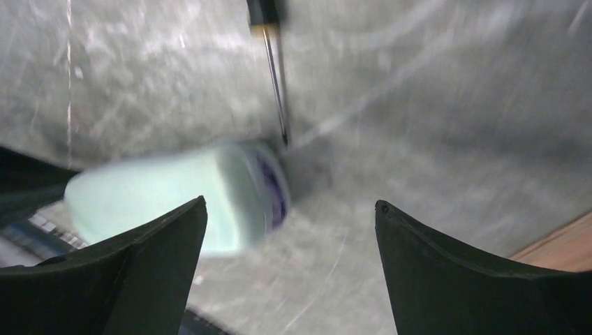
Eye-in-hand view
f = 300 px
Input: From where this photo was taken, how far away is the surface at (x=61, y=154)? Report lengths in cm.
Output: Its depth is about 30.2 centimetres.
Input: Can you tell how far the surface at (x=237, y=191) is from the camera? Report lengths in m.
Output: Close to 0.176 metres.
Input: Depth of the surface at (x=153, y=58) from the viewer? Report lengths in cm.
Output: 20.9 centimetres from the camera.
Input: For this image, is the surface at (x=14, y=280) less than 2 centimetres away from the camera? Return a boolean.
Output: false
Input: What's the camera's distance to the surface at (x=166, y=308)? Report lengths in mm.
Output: I'd estimate 103 millimetres.
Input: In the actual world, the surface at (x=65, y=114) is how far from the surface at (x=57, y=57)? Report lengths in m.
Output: I'd say 0.054 metres.
